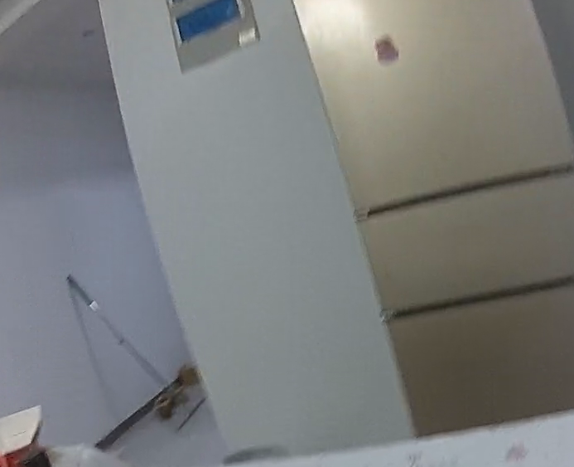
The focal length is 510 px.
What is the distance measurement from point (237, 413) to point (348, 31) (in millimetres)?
1518

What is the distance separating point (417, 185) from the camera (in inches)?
43.76

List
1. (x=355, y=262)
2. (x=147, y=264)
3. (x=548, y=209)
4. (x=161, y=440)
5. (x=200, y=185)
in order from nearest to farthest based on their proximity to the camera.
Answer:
(x=548, y=209) < (x=355, y=262) < (x=200, y=185) < (x=161, y=440) < (x=147, y=264)

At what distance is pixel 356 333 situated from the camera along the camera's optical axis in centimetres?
175.6

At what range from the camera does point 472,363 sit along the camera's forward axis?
1.106 m

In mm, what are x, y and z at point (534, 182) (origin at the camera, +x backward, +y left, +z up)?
(-1015, -527, 131)

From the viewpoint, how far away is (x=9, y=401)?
2400 mm

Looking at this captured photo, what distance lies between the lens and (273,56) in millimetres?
1730

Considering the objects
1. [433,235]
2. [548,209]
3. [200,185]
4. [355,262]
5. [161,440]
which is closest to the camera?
[548,209]

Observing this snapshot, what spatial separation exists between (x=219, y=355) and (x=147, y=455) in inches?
41.77

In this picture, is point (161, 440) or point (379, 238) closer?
point (379, 238)

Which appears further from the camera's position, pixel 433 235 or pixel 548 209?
pixel 433 235

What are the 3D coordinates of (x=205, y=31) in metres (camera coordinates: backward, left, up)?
(-1.805, 0.319, 0.772)

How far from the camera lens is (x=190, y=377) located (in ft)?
11.963

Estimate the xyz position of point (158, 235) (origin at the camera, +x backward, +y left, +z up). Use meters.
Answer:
(-1.988, 0.509, 0.005)

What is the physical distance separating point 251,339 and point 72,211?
75.57 inches

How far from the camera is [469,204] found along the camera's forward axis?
107.4 centimetres

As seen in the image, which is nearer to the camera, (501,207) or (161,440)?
(501,207)

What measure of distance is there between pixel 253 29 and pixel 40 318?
2.057 metres

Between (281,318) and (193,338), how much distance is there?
401mm

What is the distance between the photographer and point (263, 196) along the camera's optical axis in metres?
1.809

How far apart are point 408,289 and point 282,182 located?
0.759 m

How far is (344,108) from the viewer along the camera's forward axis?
3.773ft
